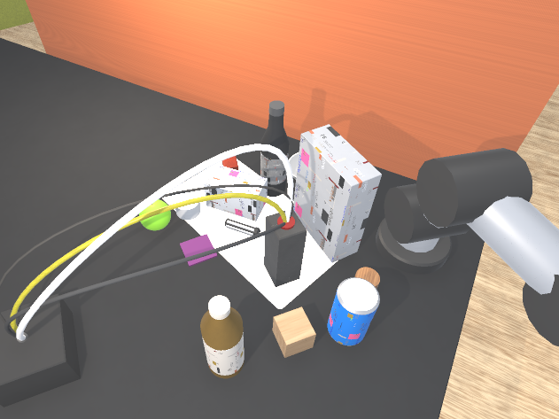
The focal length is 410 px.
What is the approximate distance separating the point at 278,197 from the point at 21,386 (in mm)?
610

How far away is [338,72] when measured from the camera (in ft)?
3.66

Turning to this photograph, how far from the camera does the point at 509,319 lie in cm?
146.9

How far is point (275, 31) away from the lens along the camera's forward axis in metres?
1.11

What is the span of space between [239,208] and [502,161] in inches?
19.29

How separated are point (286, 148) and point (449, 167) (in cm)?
34.2

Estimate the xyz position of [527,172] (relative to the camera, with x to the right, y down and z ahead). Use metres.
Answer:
(0.355, -0.054, 0.633)

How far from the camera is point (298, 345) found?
689 mm

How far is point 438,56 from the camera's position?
38.49 inches

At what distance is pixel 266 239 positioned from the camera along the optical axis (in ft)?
2.49

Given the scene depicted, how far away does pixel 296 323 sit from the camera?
0.70m

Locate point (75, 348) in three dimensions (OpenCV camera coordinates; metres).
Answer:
(-0.353, 0.241, 0.683)

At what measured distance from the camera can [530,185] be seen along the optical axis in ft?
2.08

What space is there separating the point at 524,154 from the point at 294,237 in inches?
69.74

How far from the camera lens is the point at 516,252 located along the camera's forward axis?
0.63 m

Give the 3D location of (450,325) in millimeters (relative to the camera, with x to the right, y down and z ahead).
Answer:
(302, 207, 771)

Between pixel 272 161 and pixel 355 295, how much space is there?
347 millimetres

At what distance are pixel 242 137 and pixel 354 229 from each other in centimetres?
45.2
